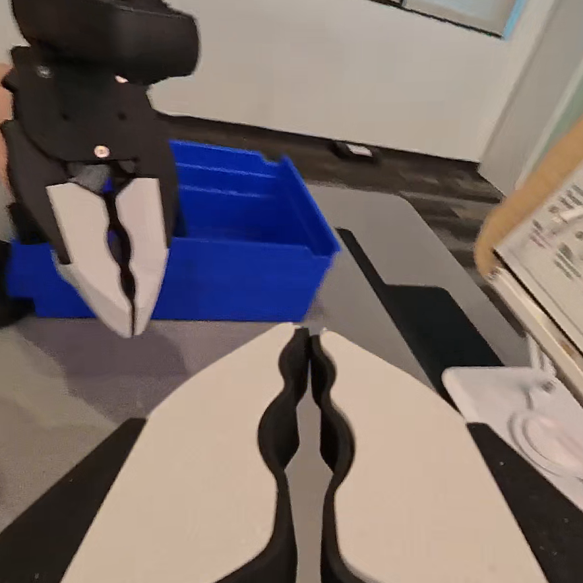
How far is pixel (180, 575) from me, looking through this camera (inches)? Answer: About 2.5in.
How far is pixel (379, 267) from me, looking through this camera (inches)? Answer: About 29.2in.
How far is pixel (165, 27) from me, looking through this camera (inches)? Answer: About 9.5in.
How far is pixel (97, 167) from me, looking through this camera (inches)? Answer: About 12.7in.
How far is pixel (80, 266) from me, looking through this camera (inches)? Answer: About 12.0in.
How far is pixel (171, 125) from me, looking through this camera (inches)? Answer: About 116.3in.
